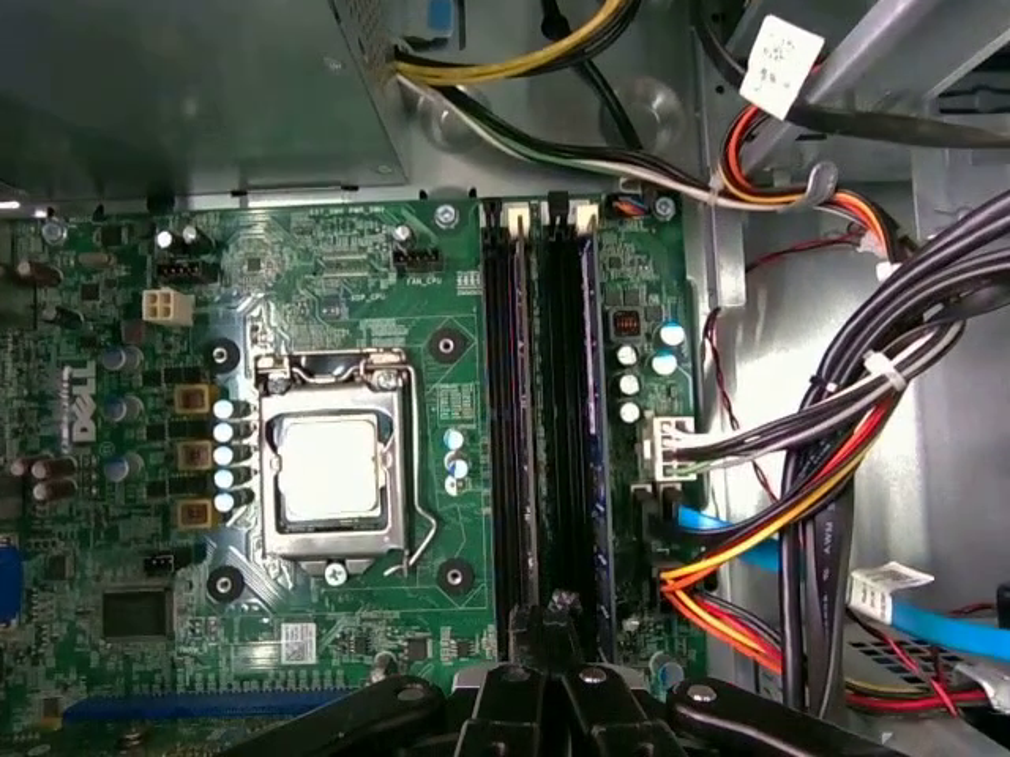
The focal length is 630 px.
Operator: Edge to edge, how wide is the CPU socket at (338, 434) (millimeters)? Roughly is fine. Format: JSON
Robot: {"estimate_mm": 49}
